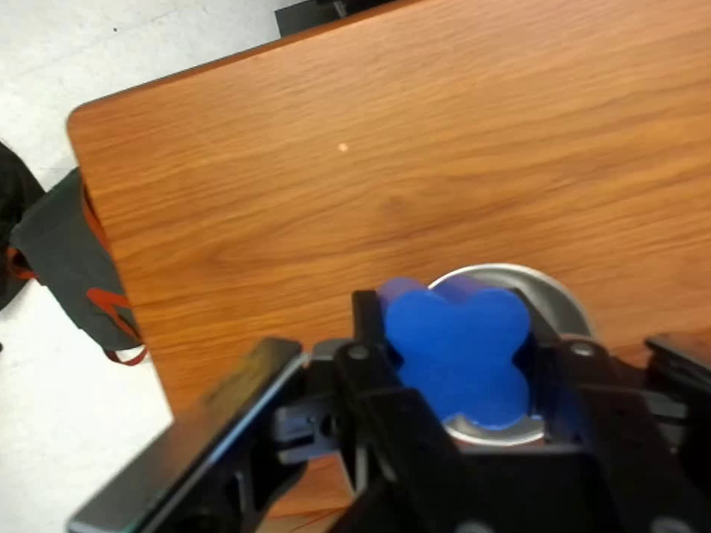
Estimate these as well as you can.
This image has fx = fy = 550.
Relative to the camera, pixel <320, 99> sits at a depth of 0.361 m.
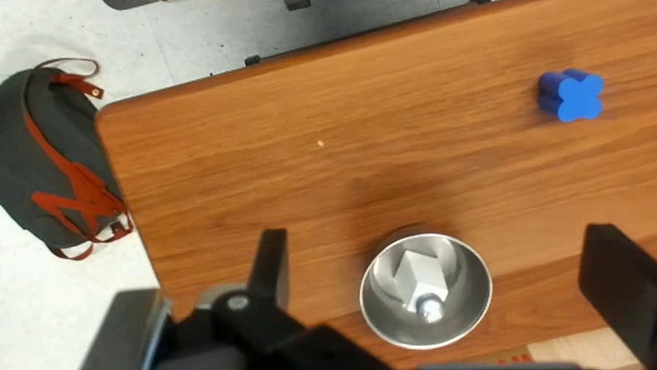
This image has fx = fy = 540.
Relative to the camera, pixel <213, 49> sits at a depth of 1.196 m.
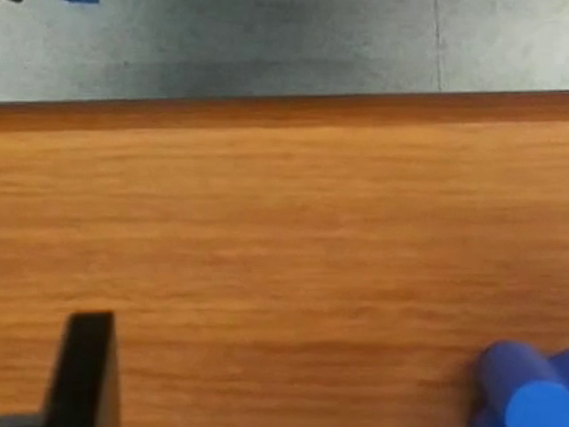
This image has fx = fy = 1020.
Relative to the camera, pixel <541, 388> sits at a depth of 0.253 m.
